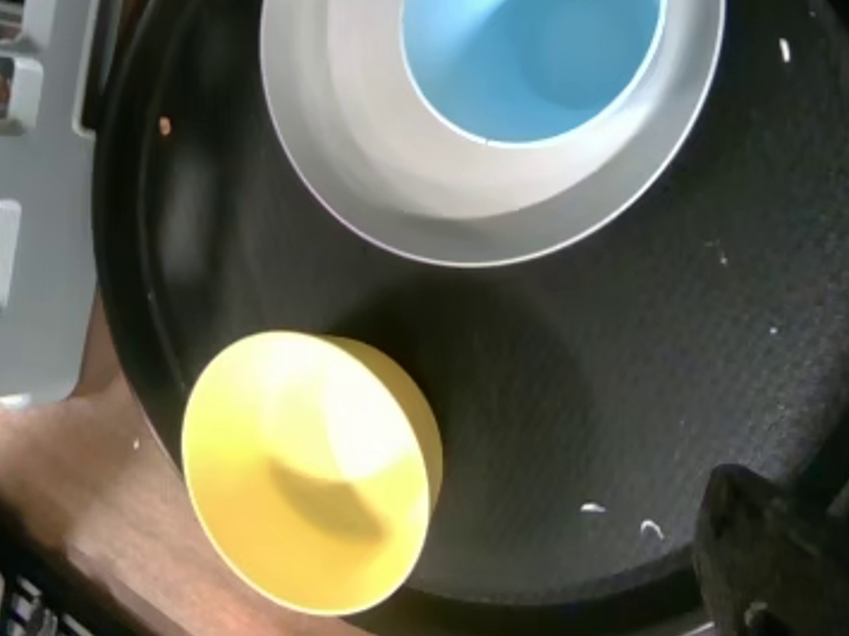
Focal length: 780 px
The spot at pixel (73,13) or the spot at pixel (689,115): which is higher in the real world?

spot at pixel (73,13)

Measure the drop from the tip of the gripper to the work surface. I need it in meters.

0.238

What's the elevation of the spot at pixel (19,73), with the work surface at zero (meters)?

0.066

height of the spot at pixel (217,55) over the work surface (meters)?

0.000

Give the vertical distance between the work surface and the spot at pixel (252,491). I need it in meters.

0.030

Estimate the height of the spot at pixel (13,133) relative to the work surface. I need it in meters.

0.068

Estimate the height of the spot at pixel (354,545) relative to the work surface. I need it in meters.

0.020

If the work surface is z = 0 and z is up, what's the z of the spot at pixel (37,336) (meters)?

0.037

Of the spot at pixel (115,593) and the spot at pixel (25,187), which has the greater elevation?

spot at pixel (25,187)

